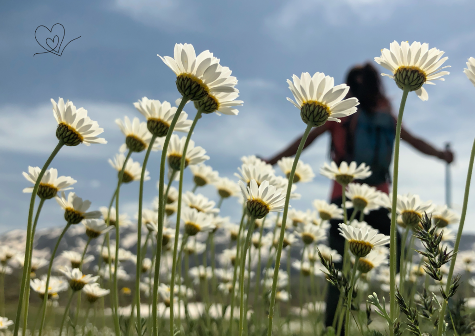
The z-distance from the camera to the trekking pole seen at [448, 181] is 338 cm.
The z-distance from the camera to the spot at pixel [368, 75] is 194 cm.
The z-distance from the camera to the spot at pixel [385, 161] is 176 cm.
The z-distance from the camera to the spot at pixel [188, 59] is 87 cm.
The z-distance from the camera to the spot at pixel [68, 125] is 95 cm.
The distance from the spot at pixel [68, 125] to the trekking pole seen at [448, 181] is 296 cm.
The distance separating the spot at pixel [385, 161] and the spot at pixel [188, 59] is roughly 108 cm.
